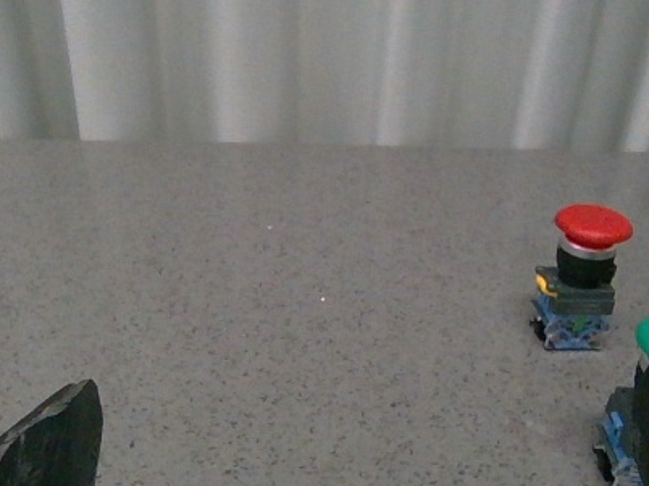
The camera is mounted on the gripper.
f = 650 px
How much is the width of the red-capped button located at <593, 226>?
about 3.7 cm
